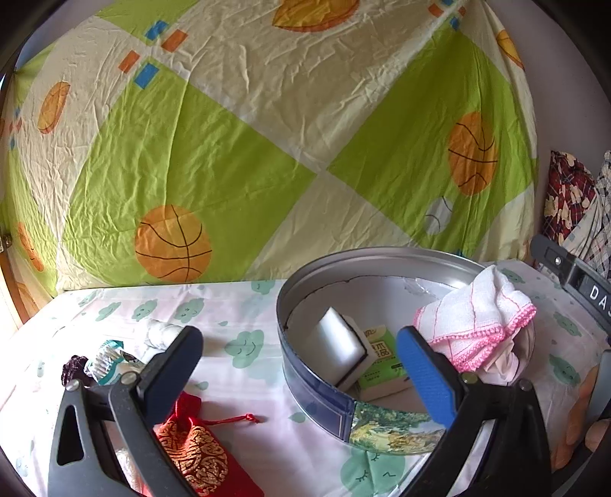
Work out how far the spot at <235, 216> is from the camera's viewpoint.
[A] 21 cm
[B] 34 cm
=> [B]
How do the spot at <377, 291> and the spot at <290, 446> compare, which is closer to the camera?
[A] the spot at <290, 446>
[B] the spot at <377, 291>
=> [A]
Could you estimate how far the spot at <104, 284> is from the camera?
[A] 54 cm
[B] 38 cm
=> [B]
